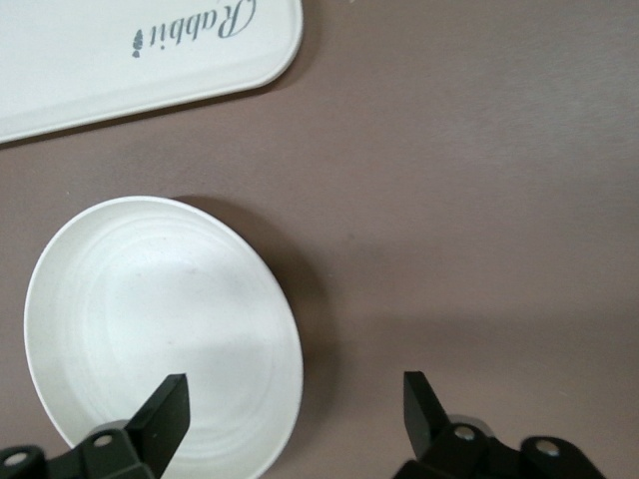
### Camera-to-spot at pixel x=467, y=25 range, in millimeters? No need to be exact. Return JSON.
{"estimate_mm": 197}

### How much depth separates the spot at pixel x=427, y=58 from the spot at pixel x=182, y=80, in millimeters? No need to be exact. Return JSON.
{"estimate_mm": 31}

### How far off is the spot at pixel x=411, y=288 from whoever took this picture, in millimeters? No need to be exact. Return JSON.
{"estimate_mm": 219}

### what depth is the spot at pixel x=318, y=156 at
Answer in millimeters. No need to be exact. Return JSON.
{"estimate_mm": 223}

### how far away is the spot at pixel x=179, y=156 from the spot at pixel x=427, y=58
Answer in millimeters. No need to be exact. Return JSON.
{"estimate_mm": 158}

### At what distance from the camera does the spot at pixel x=263, y=158 appear, in millimeters? No need to be exact. Return JSON.
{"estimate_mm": 231}

### At what distance from the camera does the spot at pixel x=179, y=156 appear, in millimeters? No need to be exact. Return JSON.
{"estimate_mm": 245}

